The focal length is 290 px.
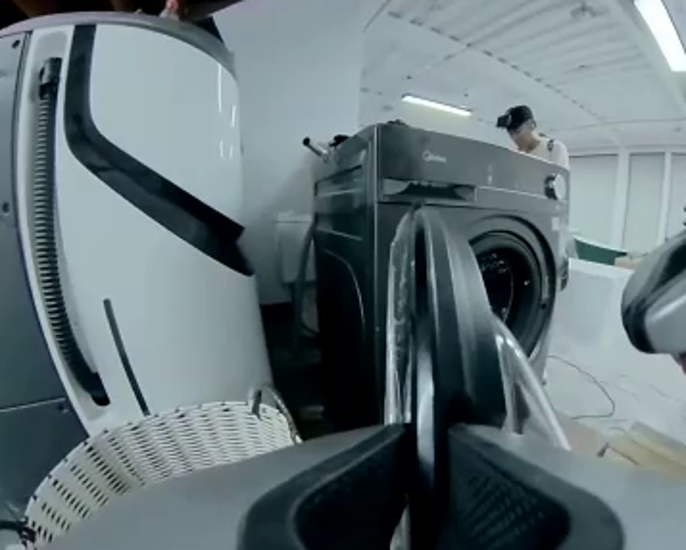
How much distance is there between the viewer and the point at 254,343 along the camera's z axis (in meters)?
0.600

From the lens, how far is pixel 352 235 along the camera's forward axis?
0.574 meters

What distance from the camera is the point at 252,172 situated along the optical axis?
1.689 m

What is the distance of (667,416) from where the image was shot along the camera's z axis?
0.874 metres

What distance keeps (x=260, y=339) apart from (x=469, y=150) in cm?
58.2

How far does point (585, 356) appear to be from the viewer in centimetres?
166.9

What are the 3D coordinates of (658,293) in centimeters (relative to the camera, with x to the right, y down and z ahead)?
(13.9, 0.7, 8.2)

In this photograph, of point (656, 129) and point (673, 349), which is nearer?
point (673, 349)

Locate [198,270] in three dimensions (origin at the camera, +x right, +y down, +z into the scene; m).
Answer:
(-0.236, -0.009, 0.474)

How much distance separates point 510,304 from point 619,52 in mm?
3409

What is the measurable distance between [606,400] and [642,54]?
11.092 feet

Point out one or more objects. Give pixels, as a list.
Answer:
- tall white appliance (89,241)

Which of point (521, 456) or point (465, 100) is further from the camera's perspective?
point (465, 100)

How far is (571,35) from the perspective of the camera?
177.3cm

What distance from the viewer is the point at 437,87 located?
3631mm

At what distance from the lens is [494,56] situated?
2.586m

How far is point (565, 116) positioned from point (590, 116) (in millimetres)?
414

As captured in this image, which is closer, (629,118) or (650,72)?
(650,72)
